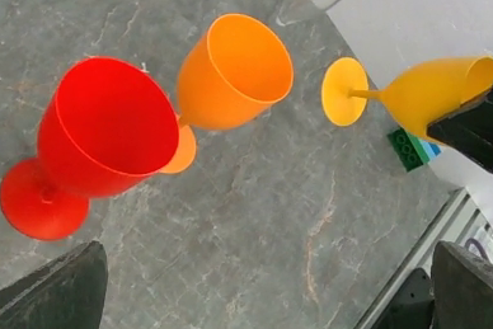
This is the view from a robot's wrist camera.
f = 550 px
Does the orange goblet at <245, 43> need to move down or up in the image so that it reaches the red goblet at <107, 128>? down
Is the red goblet at <107, 128> too wide to fit between the fingers when they open to 9 cm? no
Please say whether the orange goblet at <245, 43> appears left or right of the red goblet at <107, 128> in the photo. right
